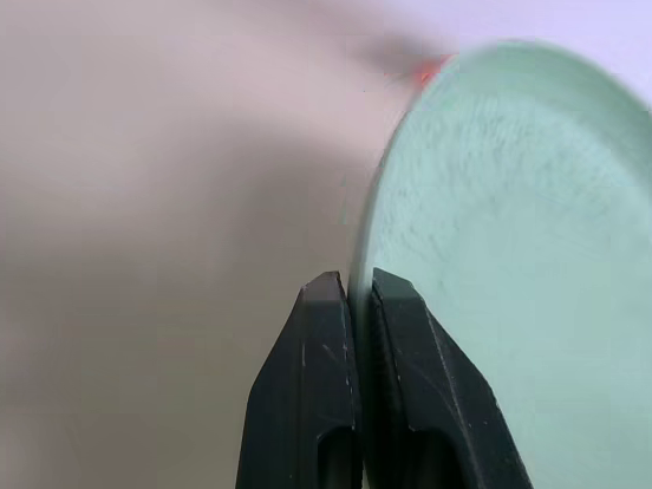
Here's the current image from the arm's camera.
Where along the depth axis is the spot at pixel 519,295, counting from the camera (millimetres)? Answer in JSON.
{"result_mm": 146}

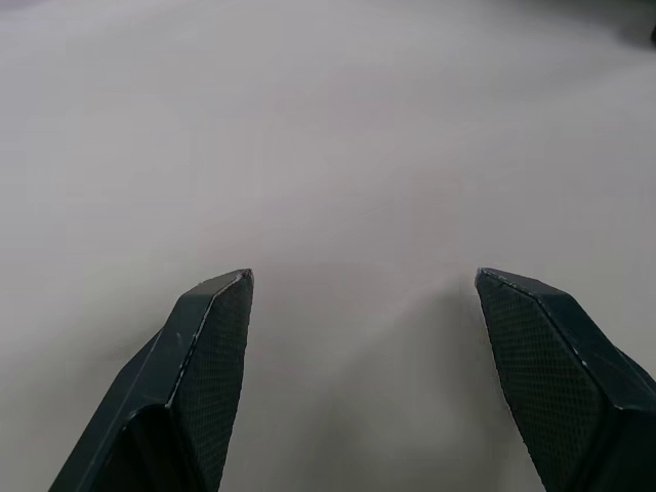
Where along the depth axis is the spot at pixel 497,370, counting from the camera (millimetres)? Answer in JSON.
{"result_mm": 90}

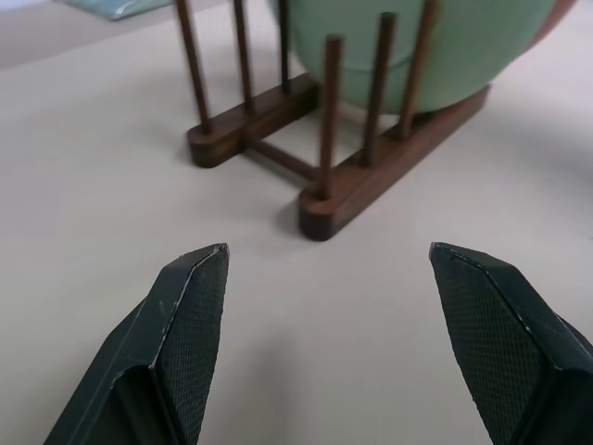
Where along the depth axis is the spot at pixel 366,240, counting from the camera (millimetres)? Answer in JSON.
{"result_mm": 193}

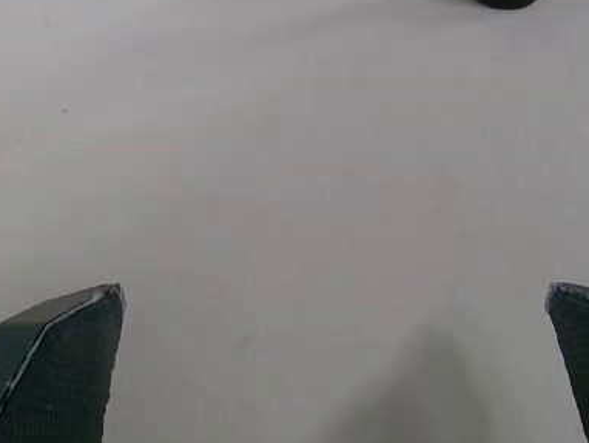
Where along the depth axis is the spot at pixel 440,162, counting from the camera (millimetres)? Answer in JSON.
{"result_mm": 148}

